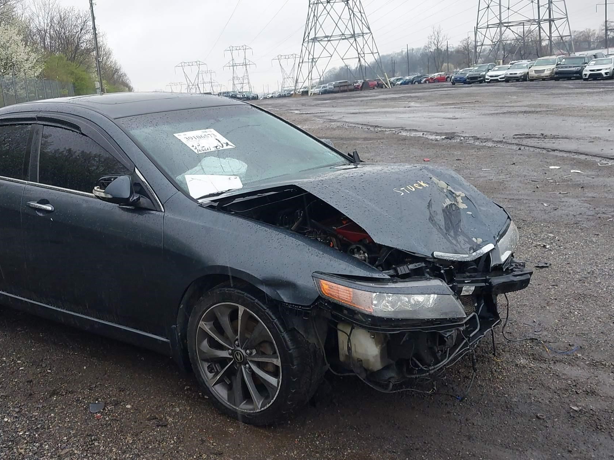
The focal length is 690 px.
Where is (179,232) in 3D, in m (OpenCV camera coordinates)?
(-0.68, 0.02, 3.64)

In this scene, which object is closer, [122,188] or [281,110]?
[122,188]

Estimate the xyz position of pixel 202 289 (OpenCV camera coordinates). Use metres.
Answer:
(-0.55, 0.31, 3.63)

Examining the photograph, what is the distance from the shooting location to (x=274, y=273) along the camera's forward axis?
3308 mm

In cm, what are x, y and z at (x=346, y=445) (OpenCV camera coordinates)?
(19, 105, 341)

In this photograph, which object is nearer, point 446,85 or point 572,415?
point 572,415

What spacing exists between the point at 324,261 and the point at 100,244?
145 centimetres

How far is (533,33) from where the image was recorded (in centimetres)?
7654

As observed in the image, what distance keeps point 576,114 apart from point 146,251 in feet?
61.8

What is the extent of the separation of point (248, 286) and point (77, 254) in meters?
1.29

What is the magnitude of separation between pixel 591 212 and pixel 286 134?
4.51m

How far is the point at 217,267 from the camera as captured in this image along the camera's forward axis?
3.46 metres

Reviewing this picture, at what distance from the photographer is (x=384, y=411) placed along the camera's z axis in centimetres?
372

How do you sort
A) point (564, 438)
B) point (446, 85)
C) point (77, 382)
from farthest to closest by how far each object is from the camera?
point (446, 85), point (77, 382), point (564, 438)

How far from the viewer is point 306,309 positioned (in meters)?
3.24

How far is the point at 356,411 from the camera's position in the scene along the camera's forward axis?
12.2 ft

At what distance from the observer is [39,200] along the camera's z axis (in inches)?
170

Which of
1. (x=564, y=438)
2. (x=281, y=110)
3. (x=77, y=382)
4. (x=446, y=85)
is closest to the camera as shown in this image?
(x=564, y=438)

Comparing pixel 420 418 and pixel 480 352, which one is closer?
pixel 420 418

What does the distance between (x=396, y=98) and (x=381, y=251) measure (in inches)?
1541

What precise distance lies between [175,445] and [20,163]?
7.59ft

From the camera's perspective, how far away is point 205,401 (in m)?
3.88

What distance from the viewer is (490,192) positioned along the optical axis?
9483 millimetres
